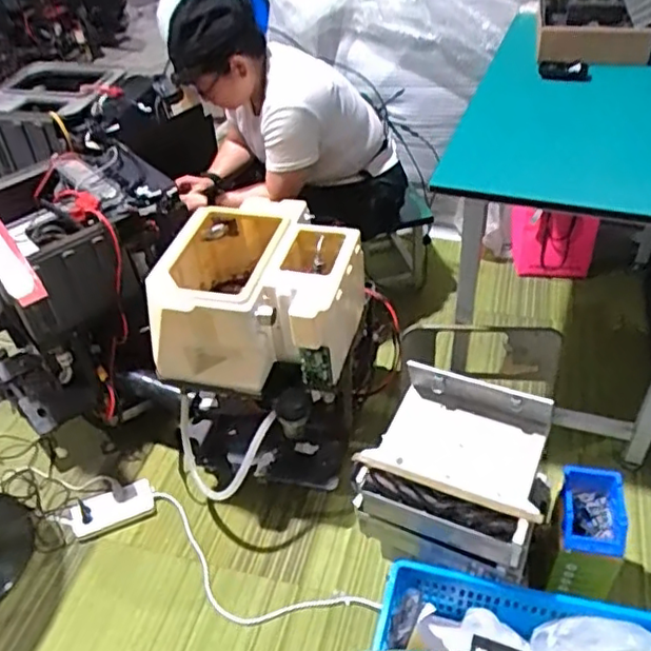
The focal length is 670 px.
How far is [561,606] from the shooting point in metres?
1.131

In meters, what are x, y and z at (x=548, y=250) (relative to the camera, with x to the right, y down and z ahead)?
(0.670, -0.226, 2.001)

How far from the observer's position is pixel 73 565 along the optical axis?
4.837ft

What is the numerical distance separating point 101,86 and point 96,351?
84.8cm

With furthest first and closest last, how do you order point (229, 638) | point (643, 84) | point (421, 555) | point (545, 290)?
point (545, 290) > point (643, 84) > point (229, 638) > point (421, 555)

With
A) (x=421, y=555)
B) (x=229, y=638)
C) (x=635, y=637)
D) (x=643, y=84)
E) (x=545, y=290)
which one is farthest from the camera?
(x=545, y=290)

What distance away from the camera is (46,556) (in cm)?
150.5

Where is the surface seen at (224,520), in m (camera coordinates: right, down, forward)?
(-0.232, 0.450, 1.533)

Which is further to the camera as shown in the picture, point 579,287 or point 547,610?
point 579,287

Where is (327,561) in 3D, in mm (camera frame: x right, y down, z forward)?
(3, 514, 1445)

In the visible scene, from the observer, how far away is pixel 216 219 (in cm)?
143.9

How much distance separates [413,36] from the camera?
75.77 inches

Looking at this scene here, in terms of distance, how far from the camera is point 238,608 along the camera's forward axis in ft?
4.552

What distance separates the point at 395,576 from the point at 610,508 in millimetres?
426

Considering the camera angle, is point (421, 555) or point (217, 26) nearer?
point (421, 555)

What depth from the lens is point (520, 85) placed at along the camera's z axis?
5.016 ft

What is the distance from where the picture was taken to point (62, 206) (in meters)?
1.541

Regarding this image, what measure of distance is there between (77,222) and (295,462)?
72.5 cm

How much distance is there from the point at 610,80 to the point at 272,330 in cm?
97.3

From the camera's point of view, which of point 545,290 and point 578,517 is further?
point 545,290

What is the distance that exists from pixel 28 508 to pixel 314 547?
27.12 inches

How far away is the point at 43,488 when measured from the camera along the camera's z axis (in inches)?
64.72

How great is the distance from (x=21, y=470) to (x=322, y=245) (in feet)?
3.175
